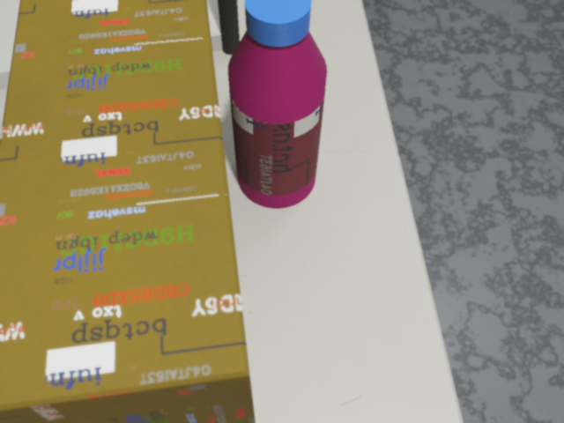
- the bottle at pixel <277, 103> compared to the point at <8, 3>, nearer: The bottle at pixel <277, 103>.
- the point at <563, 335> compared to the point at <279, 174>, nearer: The point at <279, 174>.
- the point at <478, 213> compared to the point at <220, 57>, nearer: The point at <220, 57>.
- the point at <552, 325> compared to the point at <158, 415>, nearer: The point at <158, 415>.
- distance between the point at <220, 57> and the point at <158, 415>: 13.4 inches.
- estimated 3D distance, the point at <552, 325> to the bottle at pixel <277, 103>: 42.3 inches.
